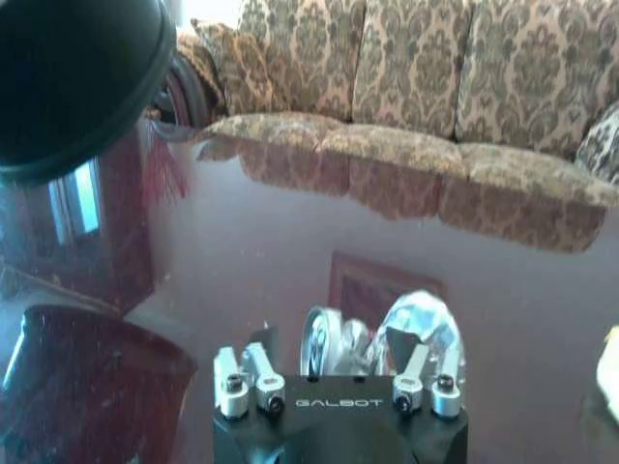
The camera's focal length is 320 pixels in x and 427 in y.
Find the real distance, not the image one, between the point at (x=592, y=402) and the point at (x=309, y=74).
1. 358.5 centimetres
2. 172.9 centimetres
2.
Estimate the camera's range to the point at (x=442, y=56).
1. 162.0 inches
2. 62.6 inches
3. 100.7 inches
2.
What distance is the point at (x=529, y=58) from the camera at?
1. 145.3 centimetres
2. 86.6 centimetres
1.
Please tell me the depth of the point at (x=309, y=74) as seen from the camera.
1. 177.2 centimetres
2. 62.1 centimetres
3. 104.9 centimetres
1.
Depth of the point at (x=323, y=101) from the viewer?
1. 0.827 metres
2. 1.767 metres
2.
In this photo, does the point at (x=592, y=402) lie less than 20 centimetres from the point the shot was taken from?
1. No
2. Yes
1.
